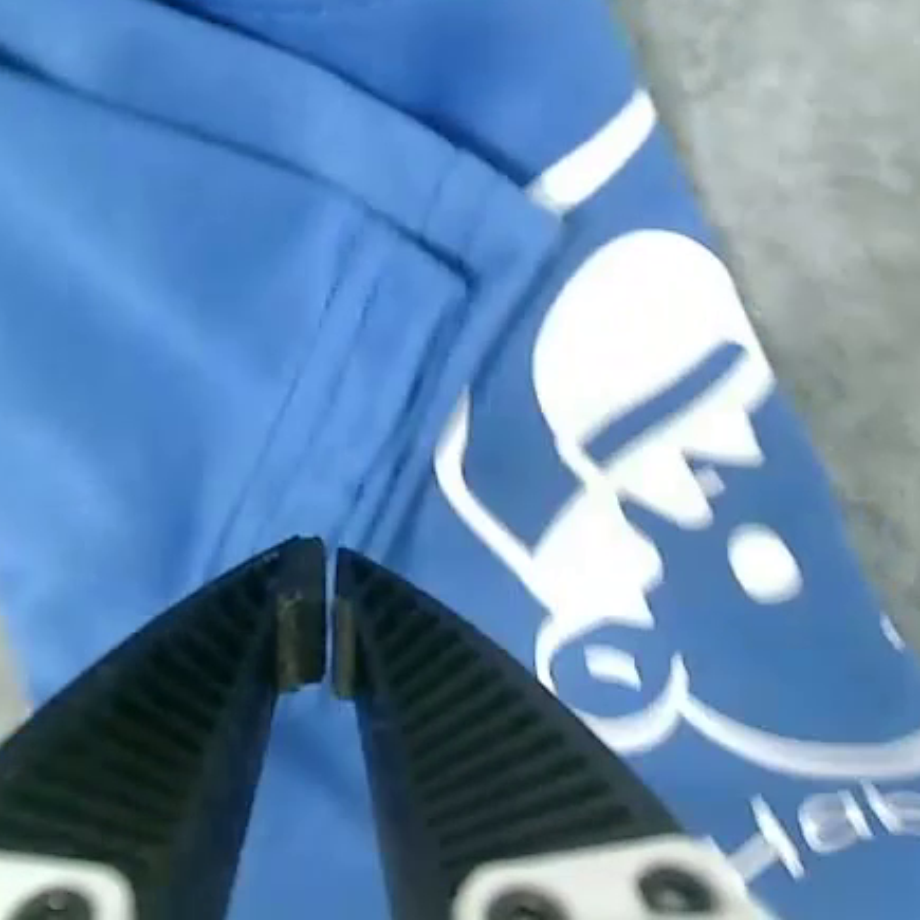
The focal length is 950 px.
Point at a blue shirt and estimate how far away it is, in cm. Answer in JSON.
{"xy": [100, 309], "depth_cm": 14.7}
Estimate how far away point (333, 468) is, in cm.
15.4
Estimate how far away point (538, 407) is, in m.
0.15
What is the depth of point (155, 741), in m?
0.09
